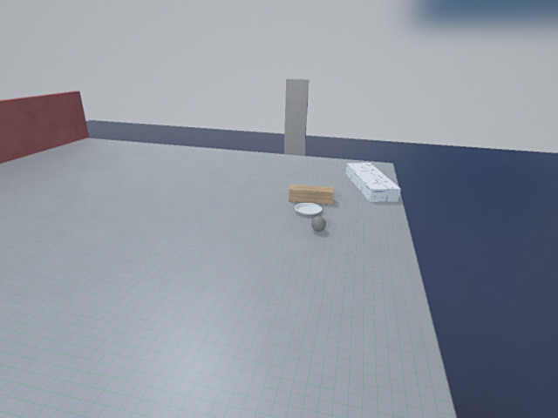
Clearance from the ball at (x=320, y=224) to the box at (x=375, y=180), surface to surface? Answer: 190 millimetres.
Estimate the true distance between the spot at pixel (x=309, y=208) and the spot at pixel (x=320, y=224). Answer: 117 millimetres.
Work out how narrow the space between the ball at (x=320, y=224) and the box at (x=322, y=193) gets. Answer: 122 millimetres.
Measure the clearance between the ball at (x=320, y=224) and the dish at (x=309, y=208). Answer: 45 millimetres.
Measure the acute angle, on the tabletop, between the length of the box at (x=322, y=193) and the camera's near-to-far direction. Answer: 83°.
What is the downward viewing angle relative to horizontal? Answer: 24°.
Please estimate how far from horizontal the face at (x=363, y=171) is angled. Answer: 1°.
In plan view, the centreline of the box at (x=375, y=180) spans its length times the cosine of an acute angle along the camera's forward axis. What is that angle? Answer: 6°.
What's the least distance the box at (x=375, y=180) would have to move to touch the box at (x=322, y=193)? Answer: 86 millimetres.
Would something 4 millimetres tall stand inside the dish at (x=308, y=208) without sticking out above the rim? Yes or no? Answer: Yes.
